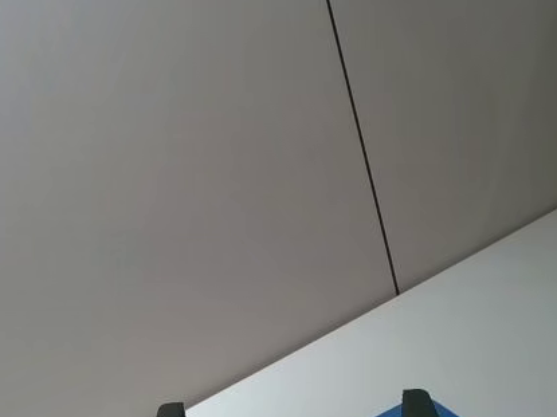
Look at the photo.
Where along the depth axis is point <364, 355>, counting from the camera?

~54.3 cm

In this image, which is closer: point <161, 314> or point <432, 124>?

Point <161, 314>

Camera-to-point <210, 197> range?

~53.1 cm

